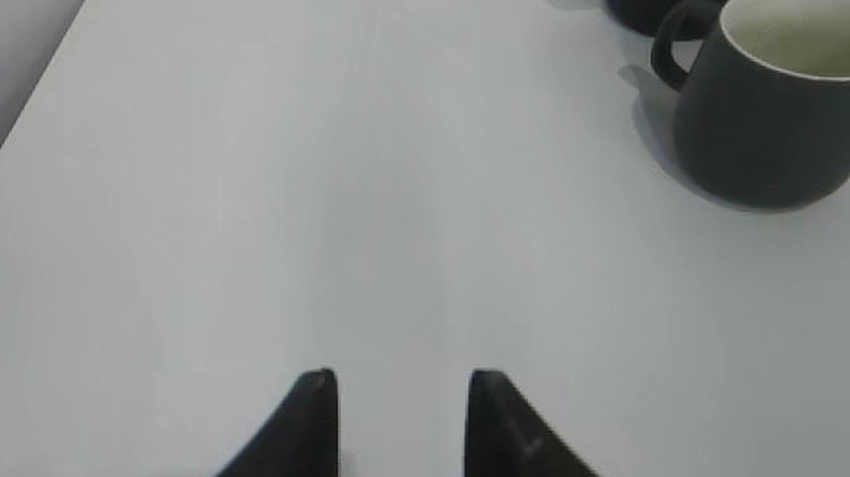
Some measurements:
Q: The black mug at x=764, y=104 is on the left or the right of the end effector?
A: Right.
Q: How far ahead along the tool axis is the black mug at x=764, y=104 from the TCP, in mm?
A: 223 mm.
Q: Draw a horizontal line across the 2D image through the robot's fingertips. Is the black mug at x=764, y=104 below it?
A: No.
